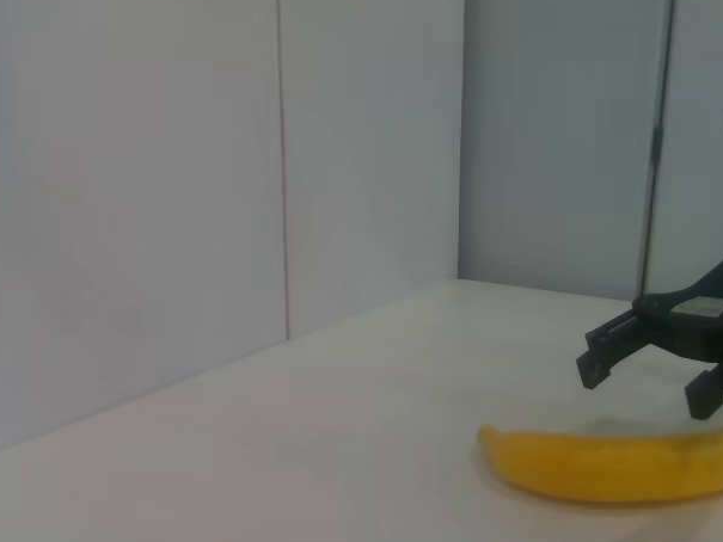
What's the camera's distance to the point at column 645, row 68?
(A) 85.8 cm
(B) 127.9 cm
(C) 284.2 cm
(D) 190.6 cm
A
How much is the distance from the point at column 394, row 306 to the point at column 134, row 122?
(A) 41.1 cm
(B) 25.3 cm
A
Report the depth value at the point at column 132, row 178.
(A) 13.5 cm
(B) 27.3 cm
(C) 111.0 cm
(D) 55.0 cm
D
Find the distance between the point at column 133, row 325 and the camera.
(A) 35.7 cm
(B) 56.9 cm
B
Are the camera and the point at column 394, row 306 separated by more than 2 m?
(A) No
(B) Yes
A
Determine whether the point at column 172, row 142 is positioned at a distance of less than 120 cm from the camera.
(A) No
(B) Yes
B
